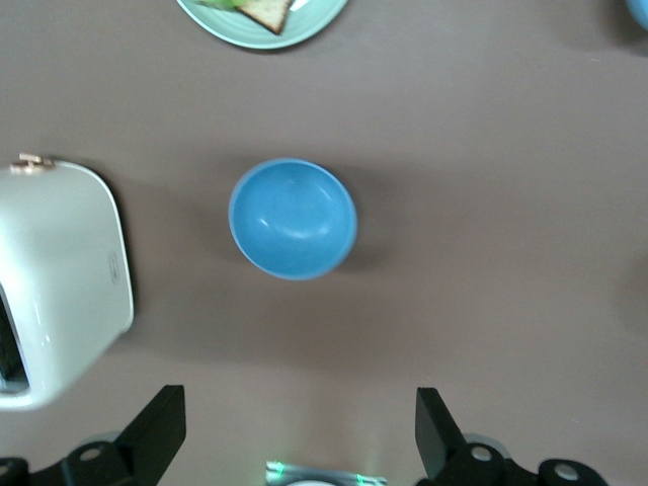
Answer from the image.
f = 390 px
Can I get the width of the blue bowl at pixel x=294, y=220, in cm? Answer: 13.6 cm.
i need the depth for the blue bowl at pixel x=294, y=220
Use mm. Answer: 461 mm.
